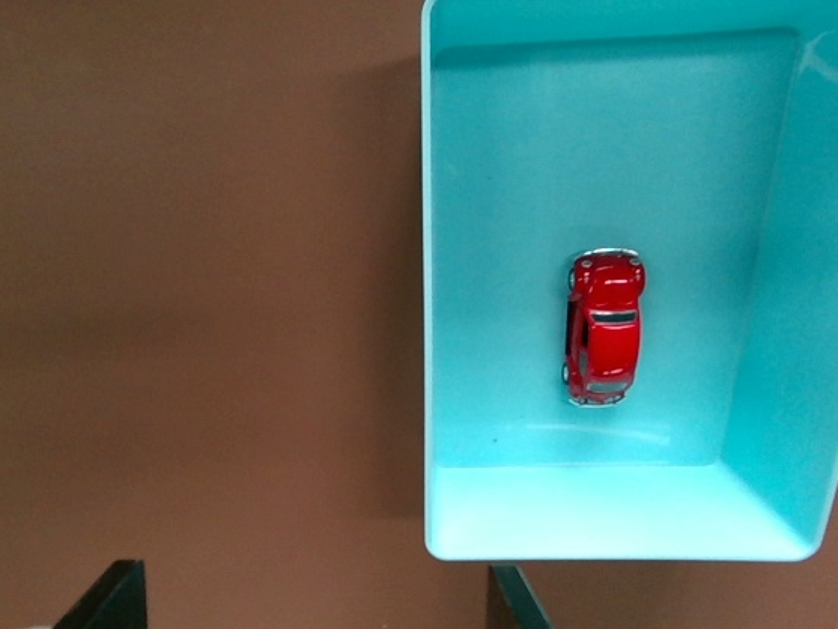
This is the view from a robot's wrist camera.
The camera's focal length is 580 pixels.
The estimated width of the toy is 46 millimetres.
The distance from the camera to the toy is 385 millimetres.
In this image, the depth of the box is roughly 402 millimetres.
